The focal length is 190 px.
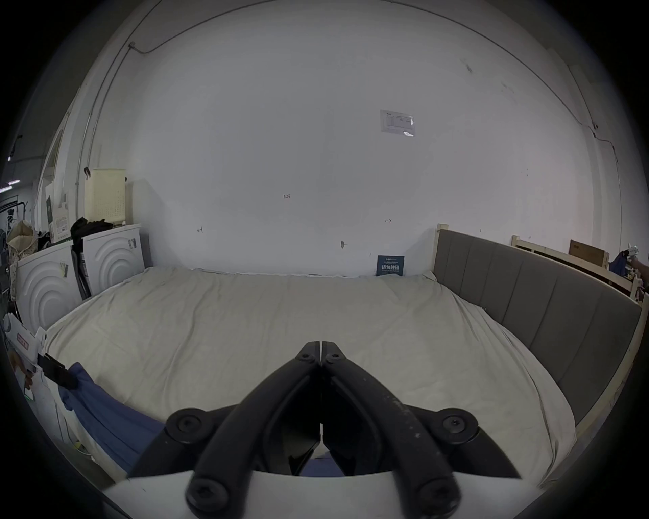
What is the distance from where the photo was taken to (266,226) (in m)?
1.141

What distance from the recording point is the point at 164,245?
120.1 centimetres

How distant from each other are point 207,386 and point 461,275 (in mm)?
1039

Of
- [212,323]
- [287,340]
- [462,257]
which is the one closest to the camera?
[287,340]

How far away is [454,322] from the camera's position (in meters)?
0.559

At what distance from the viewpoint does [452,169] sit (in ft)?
3.278

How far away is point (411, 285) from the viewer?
955mm

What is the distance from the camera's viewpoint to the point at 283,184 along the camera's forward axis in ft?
3.529

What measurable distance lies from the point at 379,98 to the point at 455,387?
1.454 meters

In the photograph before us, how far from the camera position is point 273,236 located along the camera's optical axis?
1.155m

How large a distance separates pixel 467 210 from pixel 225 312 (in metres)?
1.521

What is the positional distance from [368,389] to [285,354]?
475 millimetres

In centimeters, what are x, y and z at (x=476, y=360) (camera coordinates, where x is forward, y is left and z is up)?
(37.7, -42.2, -27.9)

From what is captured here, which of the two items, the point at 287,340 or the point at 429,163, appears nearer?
the point at 287,340

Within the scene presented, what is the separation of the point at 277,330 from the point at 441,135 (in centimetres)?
144.9

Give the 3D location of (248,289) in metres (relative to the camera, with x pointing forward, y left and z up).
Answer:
(0.873, 0.367, -0.144)

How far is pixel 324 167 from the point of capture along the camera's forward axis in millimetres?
1044

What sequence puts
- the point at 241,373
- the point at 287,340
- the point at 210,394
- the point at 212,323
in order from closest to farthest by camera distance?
the point at 210,394 < the point at 241,373 < the point at 287,340 < the point at 212,323

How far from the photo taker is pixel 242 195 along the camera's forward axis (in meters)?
1.096

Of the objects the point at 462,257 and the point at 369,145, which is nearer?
the point at 462,257

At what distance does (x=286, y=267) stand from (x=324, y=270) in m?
0.240

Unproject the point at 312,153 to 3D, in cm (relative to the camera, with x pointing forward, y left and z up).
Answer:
(102.5, 7.1, 62.7)

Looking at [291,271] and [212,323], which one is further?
[291,271]
